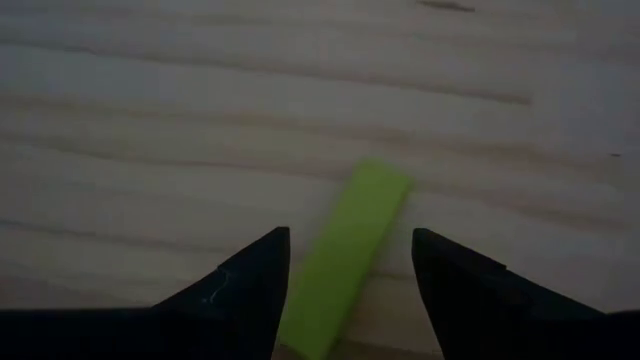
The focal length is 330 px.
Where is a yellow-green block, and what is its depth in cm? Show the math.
Pixel: (364, 216)
Endpoints: (313, 245), (368, 272)
Span in the image = √((368 - 313)² + (272 - 245)²) = 61 px
Real span ≈ 2.3 cm
Distance from the camera = focal length · real span / span in the image = 330 · 2.3 / 61 = 12.4 cm
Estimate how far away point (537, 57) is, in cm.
15.4
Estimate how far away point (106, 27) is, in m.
0.186
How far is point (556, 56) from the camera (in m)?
0.153
